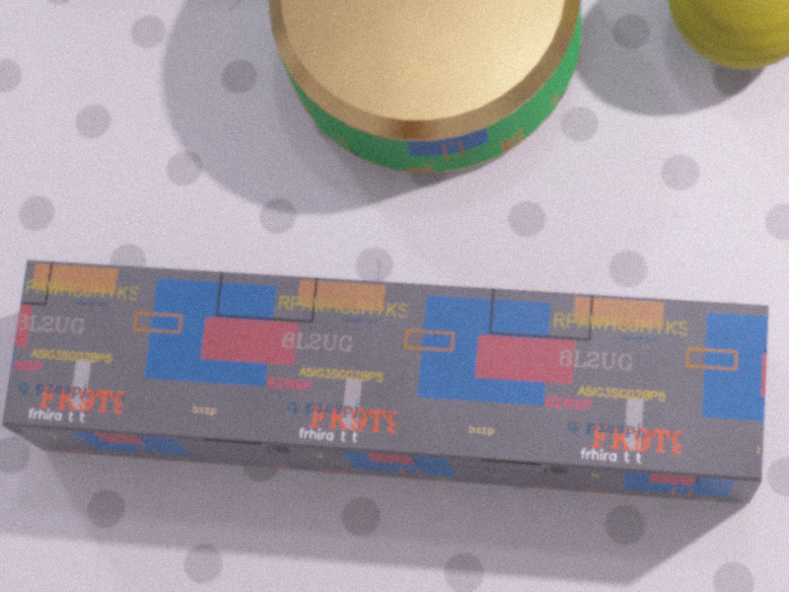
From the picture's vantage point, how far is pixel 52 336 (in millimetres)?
457

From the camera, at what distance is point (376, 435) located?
441mm

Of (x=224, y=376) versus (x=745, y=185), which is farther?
(x=745, y=185)

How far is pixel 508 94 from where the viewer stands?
0.465 meters

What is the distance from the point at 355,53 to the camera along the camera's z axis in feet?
1.549

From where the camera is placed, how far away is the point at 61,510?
1.588 feet

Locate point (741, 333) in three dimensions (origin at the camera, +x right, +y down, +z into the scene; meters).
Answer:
(0.086, 0.009, 0.438)

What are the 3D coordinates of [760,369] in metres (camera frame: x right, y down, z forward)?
(0.090, 0.018, 0.436)

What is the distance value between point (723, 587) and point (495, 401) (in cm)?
8.0

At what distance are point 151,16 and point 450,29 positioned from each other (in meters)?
0.100

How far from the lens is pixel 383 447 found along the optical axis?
440 mm

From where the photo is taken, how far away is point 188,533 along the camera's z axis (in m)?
0.478

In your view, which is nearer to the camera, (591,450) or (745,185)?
(591,450)

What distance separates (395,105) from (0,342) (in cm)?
13.2

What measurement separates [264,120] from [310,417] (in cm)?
10.4

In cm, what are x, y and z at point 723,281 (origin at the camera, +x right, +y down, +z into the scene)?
(8.9, -0.4, 48.1)

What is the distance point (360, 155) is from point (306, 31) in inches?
1.56

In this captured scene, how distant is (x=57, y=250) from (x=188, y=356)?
74mm

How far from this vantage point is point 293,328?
45.1 centimetres

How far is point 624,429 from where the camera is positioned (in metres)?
0.435

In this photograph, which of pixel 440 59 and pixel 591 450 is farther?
pixel 440 59
